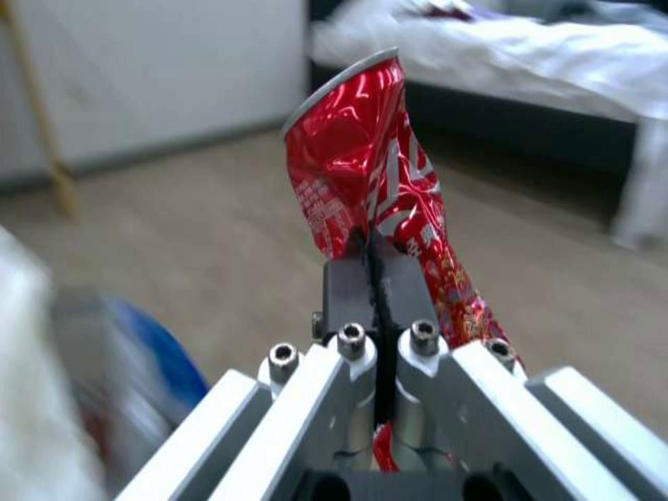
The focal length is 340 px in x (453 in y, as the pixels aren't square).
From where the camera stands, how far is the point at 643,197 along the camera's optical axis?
1215 millimetres

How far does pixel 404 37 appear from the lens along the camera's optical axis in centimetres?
184.6

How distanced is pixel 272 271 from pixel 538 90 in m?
1.23

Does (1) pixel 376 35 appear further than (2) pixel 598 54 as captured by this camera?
Yes

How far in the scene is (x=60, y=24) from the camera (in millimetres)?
1539

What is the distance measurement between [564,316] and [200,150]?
192.1 cm

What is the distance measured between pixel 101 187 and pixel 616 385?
2.04m

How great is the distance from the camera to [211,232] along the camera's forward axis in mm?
1333

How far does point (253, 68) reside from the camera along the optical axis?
2220mm

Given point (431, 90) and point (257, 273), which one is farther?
point (431, 90)

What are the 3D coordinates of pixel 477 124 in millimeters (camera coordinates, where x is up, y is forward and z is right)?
(452, 1673, 704)

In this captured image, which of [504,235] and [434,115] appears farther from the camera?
[434,115]

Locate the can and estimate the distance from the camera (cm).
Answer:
[362,166], 12.8 cm

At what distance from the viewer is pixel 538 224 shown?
1397 mm

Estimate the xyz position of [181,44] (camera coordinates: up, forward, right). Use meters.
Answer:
(0.851, 1.893, -0.858)

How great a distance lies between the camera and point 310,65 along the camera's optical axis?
2459 mm

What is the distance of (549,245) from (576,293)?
0.784 feet

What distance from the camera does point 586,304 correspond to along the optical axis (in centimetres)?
102.9
